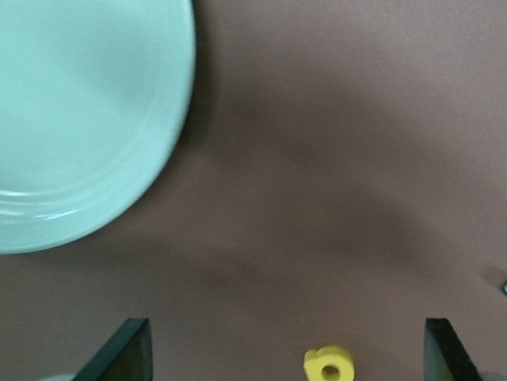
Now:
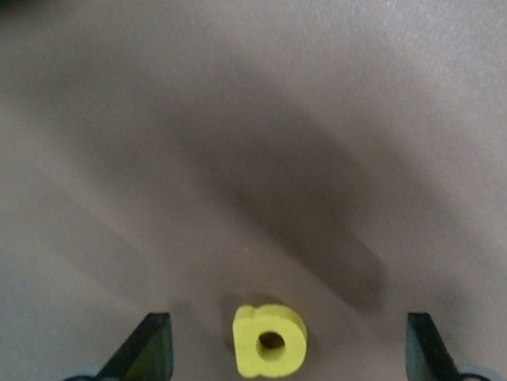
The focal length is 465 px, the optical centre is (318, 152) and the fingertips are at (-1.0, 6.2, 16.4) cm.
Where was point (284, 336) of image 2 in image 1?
[338, 366]
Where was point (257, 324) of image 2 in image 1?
[320, 360]
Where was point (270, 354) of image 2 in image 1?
[331, 378]
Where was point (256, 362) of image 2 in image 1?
out of view
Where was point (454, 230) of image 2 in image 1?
[434, 280]
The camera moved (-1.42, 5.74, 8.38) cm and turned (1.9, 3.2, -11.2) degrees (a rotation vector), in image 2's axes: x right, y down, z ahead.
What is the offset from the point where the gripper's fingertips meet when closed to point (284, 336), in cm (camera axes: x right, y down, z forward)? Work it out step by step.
Match in image 1: (338, 366)
Lens distortion: small
With the camera's turn undone = (338, 366) rotated by (-1.9, -3.2, 11.2) degrees = (268, 383)
Shift in y = 383 − 336 = 47 px
Pixels from centre = 383 − 152 = 231 px
Depth = (focal length × move down − pixels from centre × move ahead) ÷ shift = (465 × 5.74 − 231 × 8.38) ÷ 47 = (2669.1 − 1935.78) ÷ 47 = 733.32 ÷ 47 = 15.6 cm
Right of the camera = (x − centre x) × depth ÷ focal length = (284 − 318) × 15.6 ÷ 465 = -1.1 cm
Down from the camera = (y − centre y) × depth ÷ focal length = (336 − 152) × 15.6 ÷ 465 = 6.2 cm
Offset = (right, down, depth) − fingertips = (-1.1, 6.2, 15.6) − (-1.0, 6.2, 16.4) = (-0.1, 0.0, -0.8) cm
Between the fingers? yes
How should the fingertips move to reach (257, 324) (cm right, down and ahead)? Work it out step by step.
Match in image 1: (320, 360)
Lens distortion: small
With the camera's turn undone = (320, 360) rotated by (-1.9, -3.2, 11.2) degrees = (251, 373)
Shift in y = 373 − 324 = 49 px
Pixels from centre = 373 − 152 = 221 px
Depth = (focal length × move down − pixels from centre × move ahead) ÷ shift = (465 × 5.74 − 221 × 8.38) ÷ 49 = (2669.1 − 1851.98) ÷ 49 = 817.12 ÷ 49 = 16.7 cm
Right of the camera = (x − centre x) × depth ÷ focal length = (257 − 318) × 16.7 ÷ 465 = -2.2 cm
Down from the camera = (y − centre y) × depth ÷ focal length = (324 − 152) × 16.7 ÷ 465 = 6.2 cm
Offset = (right, down, depth) − fingertips = (-2.2, 6.2, 16.7) − (-1.0, 6.2, 16.4) = (-1.2, 0.0, 0.3) cm
Between the fingers? yes
